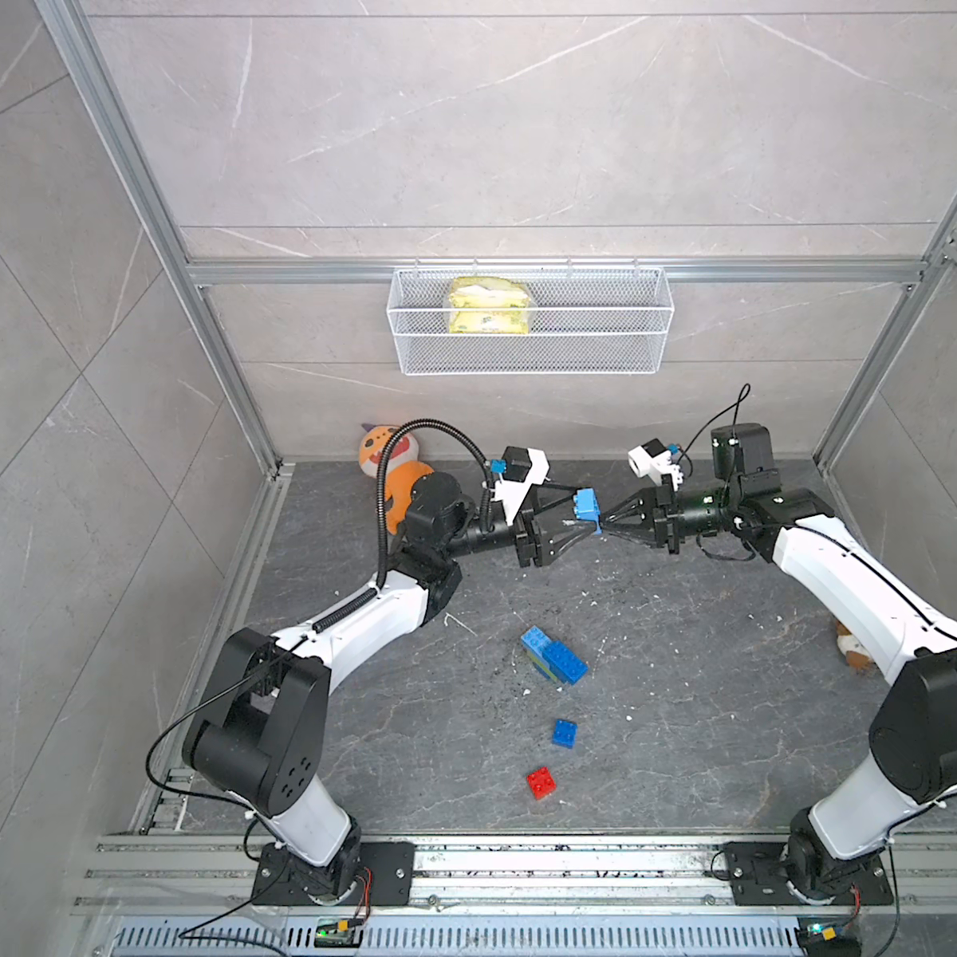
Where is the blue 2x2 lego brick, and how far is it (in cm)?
(565, 734), 85.0 cm
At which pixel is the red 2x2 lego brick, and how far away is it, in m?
(541, 781), 0.812 m
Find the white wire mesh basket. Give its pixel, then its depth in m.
(474, 322), 0.883 m
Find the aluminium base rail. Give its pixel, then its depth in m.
(116, 874), 0.771 m
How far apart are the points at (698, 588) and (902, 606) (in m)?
0.53
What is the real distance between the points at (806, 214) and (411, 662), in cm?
93.1
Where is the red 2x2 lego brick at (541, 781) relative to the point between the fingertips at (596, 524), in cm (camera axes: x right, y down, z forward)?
-6.7, 36.2, 6.2
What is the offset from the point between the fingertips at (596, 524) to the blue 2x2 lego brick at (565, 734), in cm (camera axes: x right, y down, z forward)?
-3.2, 30.9, 10.0
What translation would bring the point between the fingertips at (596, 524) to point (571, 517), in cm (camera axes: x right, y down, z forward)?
-3.6, -1.0, -4.6
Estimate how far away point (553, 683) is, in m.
0.91
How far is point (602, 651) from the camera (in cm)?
95.8
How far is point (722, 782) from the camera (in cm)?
83.1
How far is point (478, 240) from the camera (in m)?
0.91
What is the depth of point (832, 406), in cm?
117.0
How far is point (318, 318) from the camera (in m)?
1.02
